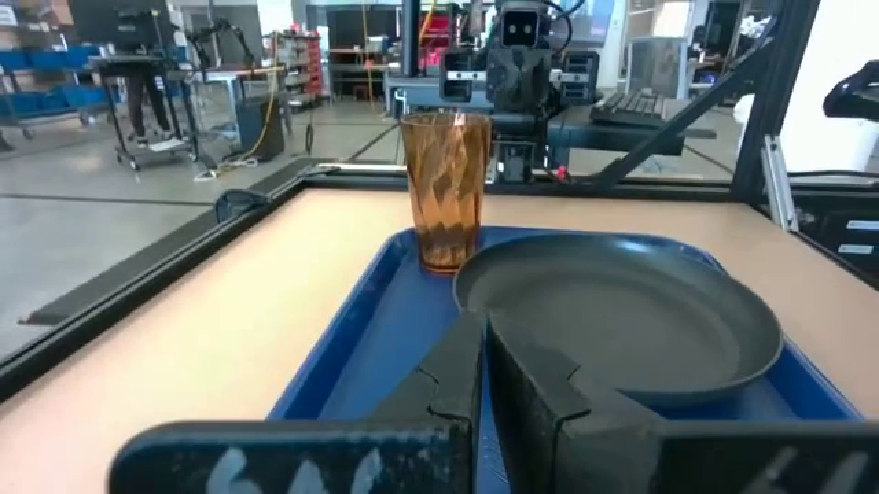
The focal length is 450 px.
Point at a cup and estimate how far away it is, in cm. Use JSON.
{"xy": [447, 137], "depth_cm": 41.7}
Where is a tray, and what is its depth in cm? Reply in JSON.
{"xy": [398, 313], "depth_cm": 41.8}
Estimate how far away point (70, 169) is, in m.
3.954
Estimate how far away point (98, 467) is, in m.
0.267
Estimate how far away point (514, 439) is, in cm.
7.7
